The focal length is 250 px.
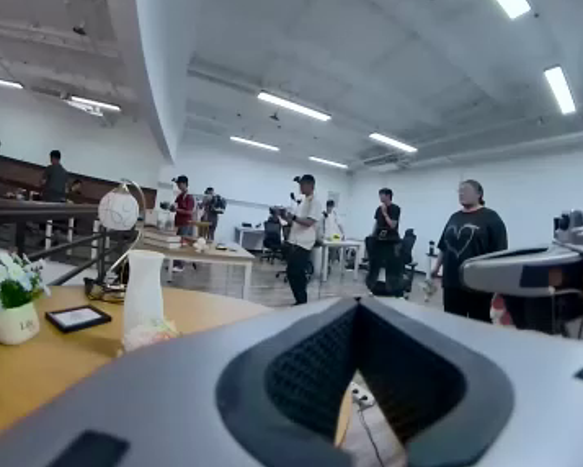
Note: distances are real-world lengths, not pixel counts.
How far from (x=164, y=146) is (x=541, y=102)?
22.176 ft

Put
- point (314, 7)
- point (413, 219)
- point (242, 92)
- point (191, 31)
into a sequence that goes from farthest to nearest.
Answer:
point (413, 219) → point (242, 92) → point (191, 31) → point (314, 7)

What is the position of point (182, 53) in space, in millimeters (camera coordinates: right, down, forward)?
(-1549, -2214, 2651)

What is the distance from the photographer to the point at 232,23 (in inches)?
99.48

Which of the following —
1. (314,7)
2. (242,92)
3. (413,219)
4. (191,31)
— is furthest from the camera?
(413,219)

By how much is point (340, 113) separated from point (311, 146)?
4.301ft

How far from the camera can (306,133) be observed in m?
5.695

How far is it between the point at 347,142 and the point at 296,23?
3.519m

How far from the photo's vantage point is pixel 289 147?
5.713 m

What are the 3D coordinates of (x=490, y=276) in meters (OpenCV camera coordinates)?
(0.172, 0.047, 0.177)

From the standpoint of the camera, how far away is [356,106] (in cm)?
422.6

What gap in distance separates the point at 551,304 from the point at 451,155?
5.124 metres

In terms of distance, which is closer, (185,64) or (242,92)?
(185,64)

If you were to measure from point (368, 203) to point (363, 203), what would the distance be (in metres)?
0.137

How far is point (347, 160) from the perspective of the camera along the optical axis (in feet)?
19.361

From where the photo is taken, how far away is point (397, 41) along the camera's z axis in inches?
91.19

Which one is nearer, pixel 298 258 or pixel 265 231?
pixel 298 258

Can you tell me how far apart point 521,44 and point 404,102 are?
2.240m

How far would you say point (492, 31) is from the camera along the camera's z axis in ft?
5.281

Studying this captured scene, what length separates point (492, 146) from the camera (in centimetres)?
333.5

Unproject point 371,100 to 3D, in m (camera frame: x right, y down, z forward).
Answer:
(1.395, -2.422, 3.878)

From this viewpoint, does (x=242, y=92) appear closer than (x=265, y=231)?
Yes

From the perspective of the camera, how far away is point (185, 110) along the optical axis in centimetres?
489.3
